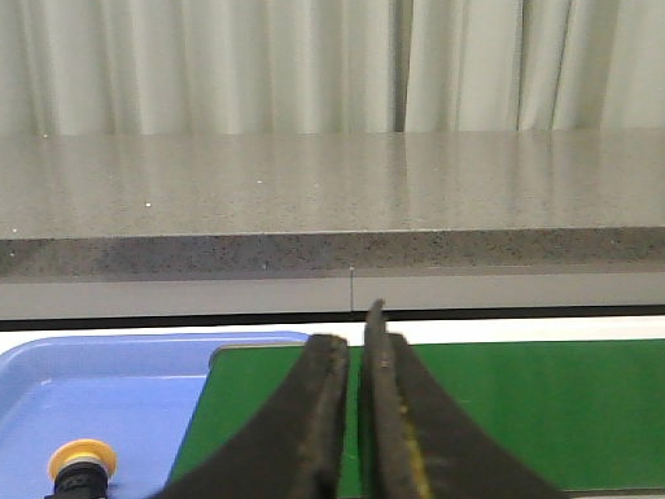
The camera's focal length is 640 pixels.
The surface at <396, 52> — depth? Answer: 996 mm
Along the viewing direction, how far away is the button at <74, 495>? Answer: 370 mm
From the camera's viewpoint, is the surface at <0, 139> closer in than the green conveyor belt at <565, 412>? Answer: No
